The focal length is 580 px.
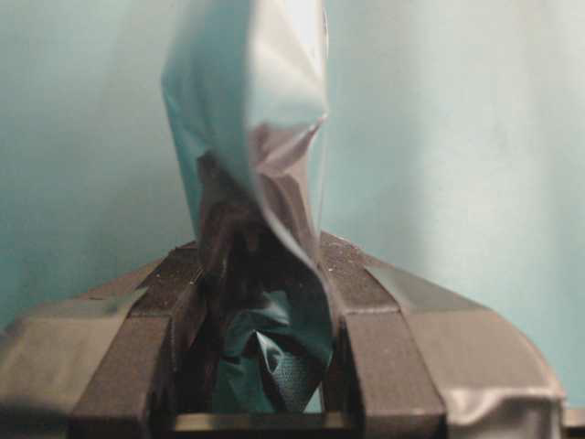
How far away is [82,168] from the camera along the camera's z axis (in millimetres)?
162

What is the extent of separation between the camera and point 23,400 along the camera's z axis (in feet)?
0.226

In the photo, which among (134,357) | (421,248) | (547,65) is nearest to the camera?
(134,357)

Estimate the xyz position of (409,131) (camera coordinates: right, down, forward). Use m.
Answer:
(0.040, -0.026, 0.181)

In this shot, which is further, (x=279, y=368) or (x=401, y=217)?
(x=401, y=217)

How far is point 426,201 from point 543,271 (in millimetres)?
38

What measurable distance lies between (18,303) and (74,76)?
0.072 meters

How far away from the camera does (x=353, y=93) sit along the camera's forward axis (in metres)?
0.185

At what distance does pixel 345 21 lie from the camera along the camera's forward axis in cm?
19.9

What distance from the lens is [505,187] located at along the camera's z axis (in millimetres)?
174

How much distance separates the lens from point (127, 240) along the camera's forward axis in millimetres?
154

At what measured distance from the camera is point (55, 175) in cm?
16.0

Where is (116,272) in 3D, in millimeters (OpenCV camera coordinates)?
(-43, 15, 150)

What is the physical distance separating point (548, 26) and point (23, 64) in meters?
0.180

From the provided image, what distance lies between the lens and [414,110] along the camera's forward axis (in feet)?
0.607

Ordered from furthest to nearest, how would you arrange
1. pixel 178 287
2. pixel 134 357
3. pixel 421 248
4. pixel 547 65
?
pixel 547 65
pixel 421 248
pixel 178 287
pixel 134 357

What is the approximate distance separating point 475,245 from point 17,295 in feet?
0.403

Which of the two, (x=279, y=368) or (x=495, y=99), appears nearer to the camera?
(x=279, y=368)

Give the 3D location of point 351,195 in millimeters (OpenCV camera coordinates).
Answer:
(20, -6, 168)

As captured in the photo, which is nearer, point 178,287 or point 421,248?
point 178,287

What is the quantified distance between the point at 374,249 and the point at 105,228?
0.240 feet

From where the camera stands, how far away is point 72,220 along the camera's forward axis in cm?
15.5
